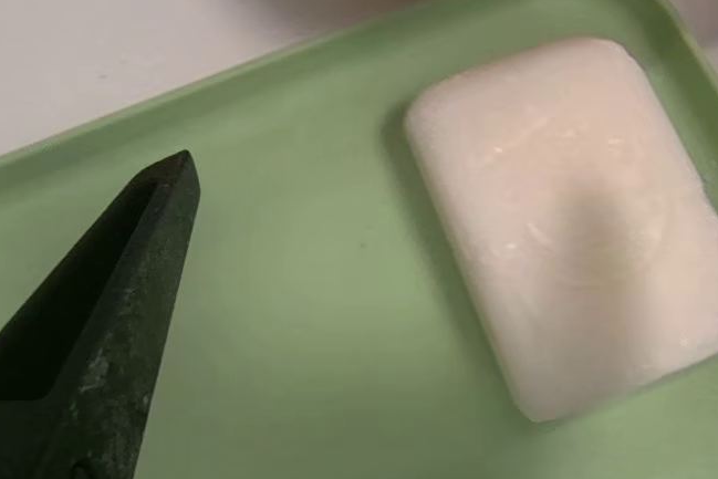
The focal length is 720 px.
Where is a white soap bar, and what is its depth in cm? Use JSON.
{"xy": [580, 224], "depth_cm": 16.6}
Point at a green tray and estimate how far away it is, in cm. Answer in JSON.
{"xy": [281, 418], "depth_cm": 18.1}
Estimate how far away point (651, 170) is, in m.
0.171
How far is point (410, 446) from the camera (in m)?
0.177
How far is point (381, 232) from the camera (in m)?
0.196
